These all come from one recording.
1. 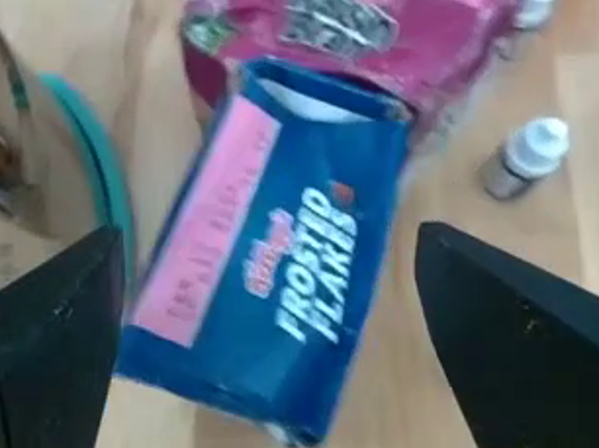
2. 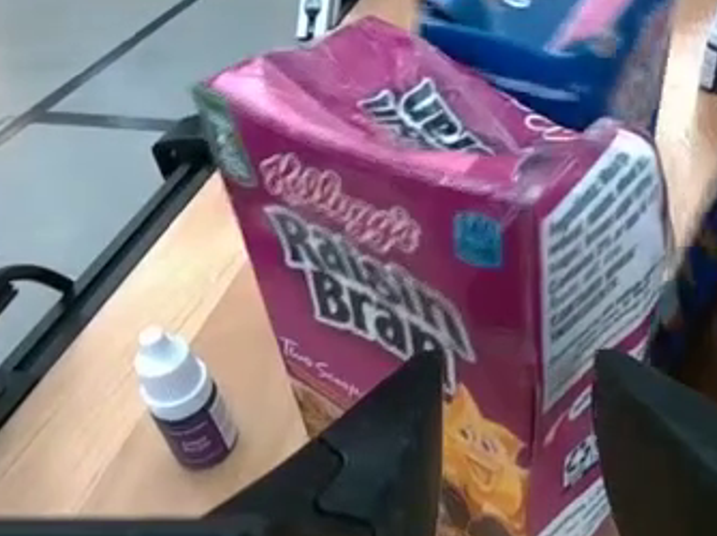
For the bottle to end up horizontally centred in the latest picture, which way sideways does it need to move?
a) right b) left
a
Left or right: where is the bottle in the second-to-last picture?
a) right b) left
a
